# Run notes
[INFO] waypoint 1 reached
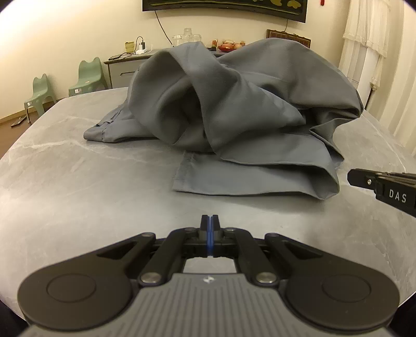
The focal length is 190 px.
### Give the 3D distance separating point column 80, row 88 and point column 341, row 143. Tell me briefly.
About 190.4 cm, straight-line.

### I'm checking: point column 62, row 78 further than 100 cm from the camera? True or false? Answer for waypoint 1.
True.

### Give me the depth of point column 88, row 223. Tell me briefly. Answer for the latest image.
22.6 cm or so.

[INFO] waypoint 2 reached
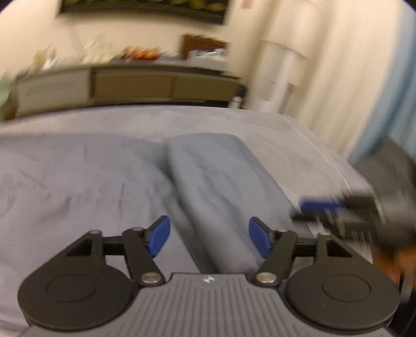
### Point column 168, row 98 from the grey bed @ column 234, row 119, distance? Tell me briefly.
Somewhere around 97.8 cm.

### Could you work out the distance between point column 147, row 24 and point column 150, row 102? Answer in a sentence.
It comes to 70.9 cm.

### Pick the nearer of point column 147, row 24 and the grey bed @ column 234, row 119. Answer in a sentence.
That would be the grey bed @ column 234, row 119.

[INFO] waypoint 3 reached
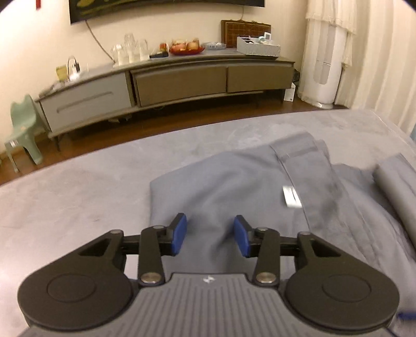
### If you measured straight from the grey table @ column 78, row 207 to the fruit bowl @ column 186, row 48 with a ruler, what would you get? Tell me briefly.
Close to 120.7 cm.

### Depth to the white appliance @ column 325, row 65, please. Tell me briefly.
Approximately 121.3 cm.

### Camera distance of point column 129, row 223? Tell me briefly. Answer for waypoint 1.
Looks like 23.0 cm.

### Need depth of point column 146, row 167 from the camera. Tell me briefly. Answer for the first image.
31.1 cm or so.

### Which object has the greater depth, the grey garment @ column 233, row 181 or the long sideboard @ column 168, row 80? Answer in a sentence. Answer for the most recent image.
The long sideboard is further away.

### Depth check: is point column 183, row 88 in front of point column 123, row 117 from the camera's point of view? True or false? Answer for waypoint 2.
False.

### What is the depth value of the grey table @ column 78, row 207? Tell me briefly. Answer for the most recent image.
22.1 cm from the camera.

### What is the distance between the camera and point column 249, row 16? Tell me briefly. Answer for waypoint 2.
Roughly 137.0 cm.

